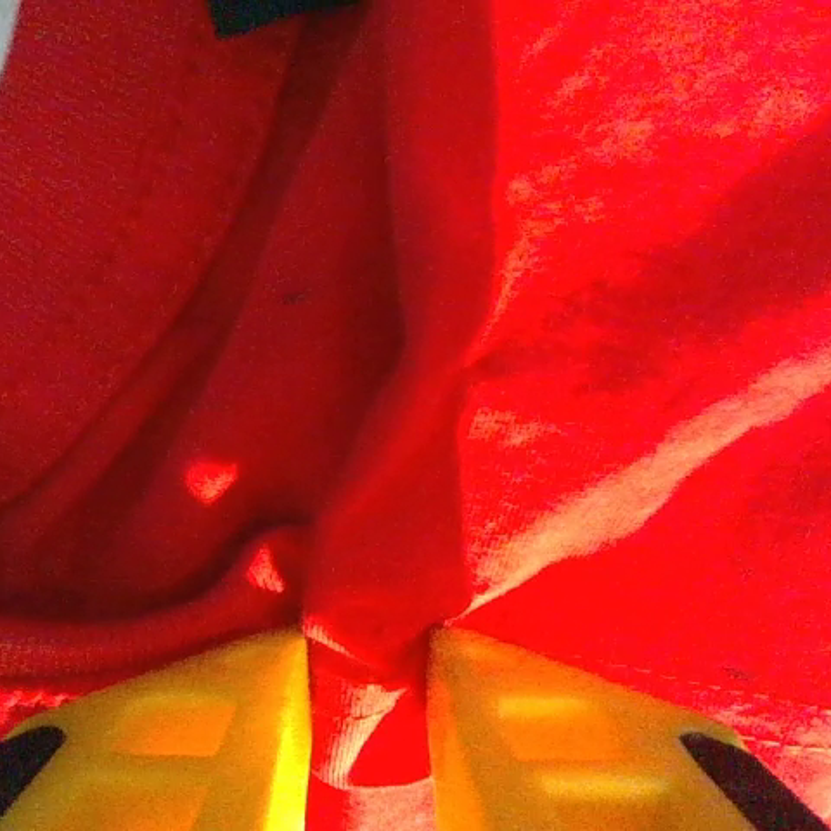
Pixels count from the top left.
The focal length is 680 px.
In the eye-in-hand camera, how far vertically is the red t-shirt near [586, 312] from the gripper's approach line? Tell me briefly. That's 1.9 inches up, gripper frame.
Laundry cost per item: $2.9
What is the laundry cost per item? $2.9 per item
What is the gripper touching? The yellow fingers appear to be touching the red fabric, with a fold of it between them.
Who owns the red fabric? The photo can't tell me who owns it.
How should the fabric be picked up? Pinch a raised fold gently between the fingers and lift slowly so it doesn't snag or slip.
